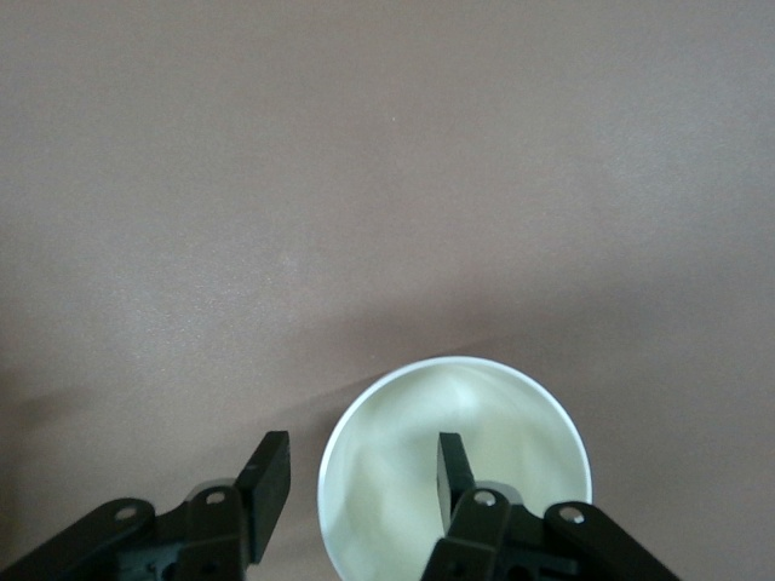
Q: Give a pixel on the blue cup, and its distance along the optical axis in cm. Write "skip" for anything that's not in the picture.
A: skip
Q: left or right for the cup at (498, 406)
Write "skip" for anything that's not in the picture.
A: Right for the cup at (498, 406).
